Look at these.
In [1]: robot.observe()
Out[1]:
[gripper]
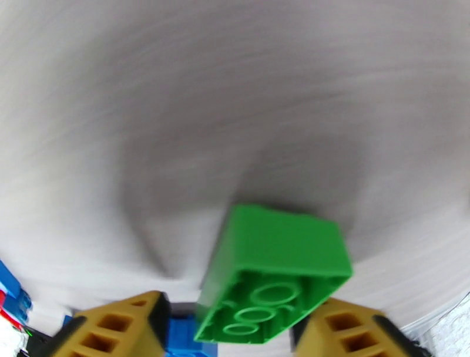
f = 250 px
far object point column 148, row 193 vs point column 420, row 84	point column 148, row 193
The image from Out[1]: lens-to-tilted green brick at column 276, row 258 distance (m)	0.051
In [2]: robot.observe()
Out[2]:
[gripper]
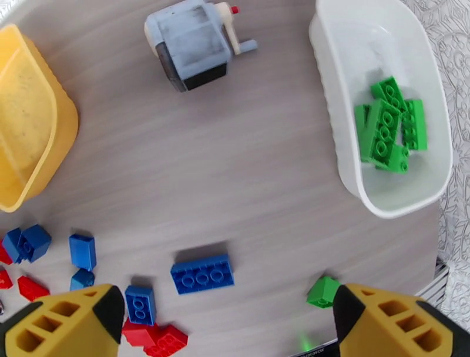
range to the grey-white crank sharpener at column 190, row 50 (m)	0.179
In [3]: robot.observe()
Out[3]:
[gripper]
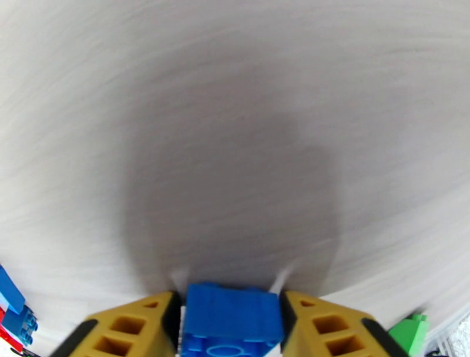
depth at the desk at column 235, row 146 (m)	0.056
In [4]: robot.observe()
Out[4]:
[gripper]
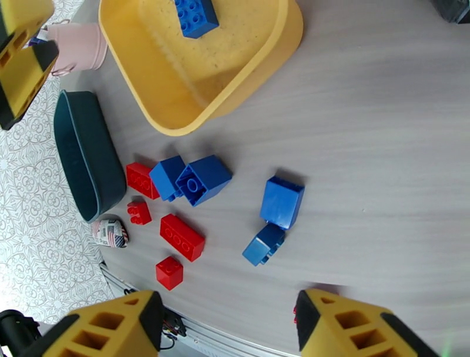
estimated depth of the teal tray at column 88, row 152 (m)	0.331
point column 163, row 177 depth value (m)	0.269
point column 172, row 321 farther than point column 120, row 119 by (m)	0.095
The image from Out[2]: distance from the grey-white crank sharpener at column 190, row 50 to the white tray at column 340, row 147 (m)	0.163
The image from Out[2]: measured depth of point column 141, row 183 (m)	0.250
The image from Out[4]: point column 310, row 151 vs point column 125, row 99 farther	point column 125, row 99
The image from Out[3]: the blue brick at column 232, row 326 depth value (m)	0.067
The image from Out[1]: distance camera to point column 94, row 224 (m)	0.073
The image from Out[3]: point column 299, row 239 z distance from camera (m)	0.071
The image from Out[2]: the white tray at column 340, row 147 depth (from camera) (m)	0.221
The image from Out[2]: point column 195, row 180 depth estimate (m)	0.252
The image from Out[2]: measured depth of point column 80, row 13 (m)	0.216
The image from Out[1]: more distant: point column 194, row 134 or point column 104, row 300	point column 104, row 300
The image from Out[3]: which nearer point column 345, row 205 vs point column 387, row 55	point column 387, row 55
